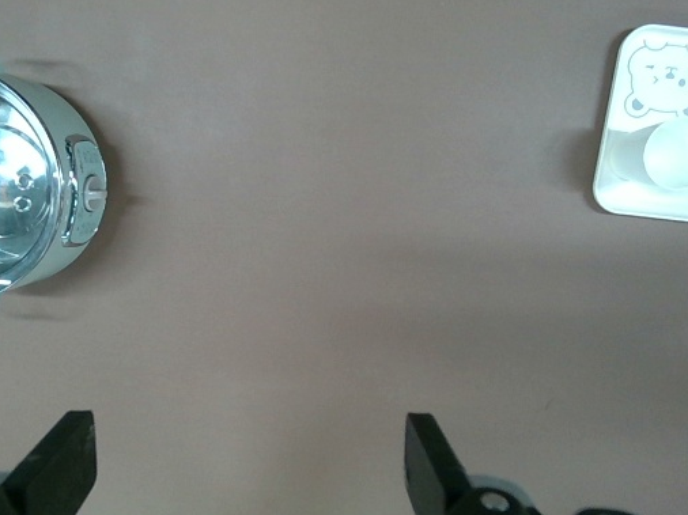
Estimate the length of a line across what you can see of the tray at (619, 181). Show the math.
Real size ≈ 22.6 cm
Opposite edges: (653, 25), (653, 218)
Size in the image = 218 - 25 = 193 px
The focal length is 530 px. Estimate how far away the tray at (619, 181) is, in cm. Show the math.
Depth = focal length * real size / size in the image = 530 * 22.6 / 193 = 62.1 cm
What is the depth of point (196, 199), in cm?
65.8
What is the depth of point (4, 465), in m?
0.71
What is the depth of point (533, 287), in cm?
66.1
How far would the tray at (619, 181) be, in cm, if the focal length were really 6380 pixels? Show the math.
Depth = focal length * real size / size in the image = 6380 * 22.6 / 193 = 747.1 cm
